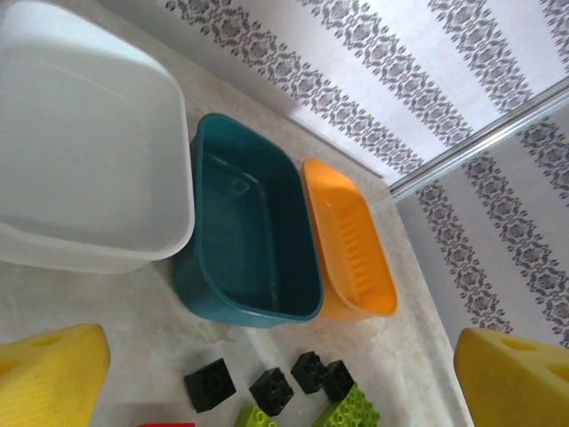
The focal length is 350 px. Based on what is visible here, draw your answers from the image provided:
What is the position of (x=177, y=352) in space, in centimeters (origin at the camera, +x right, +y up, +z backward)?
(-8.9, -12.0, -30.7)

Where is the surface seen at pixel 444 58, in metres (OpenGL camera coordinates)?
(0.316, 0.302, -0.662)

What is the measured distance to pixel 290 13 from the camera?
54.9 cm

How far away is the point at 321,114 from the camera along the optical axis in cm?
73.3

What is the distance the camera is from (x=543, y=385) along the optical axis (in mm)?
64

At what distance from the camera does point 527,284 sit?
71.9cm

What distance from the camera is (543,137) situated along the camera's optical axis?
2.530ft

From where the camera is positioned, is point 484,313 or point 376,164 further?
point 376,164

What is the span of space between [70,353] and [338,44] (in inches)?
25.26

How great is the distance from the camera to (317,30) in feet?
1.90

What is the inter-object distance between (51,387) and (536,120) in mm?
993

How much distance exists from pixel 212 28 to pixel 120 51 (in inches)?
9.13

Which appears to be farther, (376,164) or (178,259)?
(376,164)

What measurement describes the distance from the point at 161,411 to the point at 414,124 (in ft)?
2.50

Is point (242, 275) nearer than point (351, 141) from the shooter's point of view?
Yes

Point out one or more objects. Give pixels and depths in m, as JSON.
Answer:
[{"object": "teal tub", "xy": [253, 240], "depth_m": 0.447}]

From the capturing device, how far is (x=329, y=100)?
707mm

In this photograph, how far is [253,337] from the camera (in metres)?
0.38
